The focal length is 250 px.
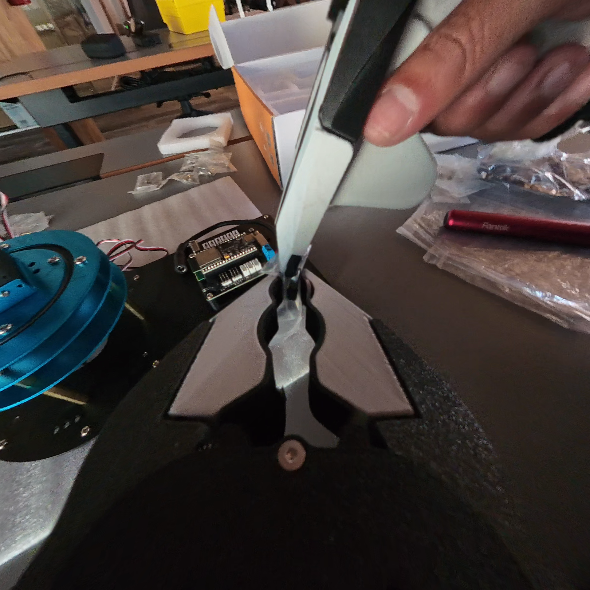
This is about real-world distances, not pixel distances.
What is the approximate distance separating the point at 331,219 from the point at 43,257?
0.253m

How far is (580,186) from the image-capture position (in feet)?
0.872

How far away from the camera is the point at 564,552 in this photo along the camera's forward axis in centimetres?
12.2

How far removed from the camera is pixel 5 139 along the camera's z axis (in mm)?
2756

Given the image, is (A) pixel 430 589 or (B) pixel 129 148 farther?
(B) pixel 129 148

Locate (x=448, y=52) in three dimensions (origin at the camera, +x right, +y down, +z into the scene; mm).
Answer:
(46, -73, 74)

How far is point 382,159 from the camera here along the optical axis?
99 mm

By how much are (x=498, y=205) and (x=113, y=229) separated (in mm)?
456

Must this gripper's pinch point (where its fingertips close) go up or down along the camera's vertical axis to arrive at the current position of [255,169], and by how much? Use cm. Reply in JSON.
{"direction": "up", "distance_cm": 17.7}

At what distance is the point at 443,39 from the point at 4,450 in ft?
1.009

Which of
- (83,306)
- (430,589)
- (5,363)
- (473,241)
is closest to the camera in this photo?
(430,589)

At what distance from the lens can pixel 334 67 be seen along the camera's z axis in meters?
0.074

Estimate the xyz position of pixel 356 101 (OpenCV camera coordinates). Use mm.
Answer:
(19, -60, 77)

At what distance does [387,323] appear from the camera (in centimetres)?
20.4

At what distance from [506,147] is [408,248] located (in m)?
0.158

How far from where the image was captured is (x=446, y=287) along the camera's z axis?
0.219 m

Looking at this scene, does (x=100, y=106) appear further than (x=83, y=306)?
Yes

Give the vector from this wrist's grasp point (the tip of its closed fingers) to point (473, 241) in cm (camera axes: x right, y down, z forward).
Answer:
(17.8, -3.9, 9.4)

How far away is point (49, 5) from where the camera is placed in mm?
2410

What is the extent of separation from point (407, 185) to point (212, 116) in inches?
20.92

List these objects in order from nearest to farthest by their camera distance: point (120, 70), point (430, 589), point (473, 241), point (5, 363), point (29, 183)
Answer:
point (430, 589) → point (5, 363) → point (473, 241) → point (29, 183) → point (120, 70)

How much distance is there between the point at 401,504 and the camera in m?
0.045

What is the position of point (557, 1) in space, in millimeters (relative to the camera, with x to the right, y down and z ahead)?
(75, -84, 71)

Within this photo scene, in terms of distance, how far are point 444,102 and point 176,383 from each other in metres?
0.122

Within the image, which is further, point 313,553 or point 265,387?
point 265,387

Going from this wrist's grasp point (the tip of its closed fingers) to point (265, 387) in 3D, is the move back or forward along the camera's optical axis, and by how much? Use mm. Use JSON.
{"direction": "back", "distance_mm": 83}

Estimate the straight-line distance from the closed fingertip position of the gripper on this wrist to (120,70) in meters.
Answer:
1.191
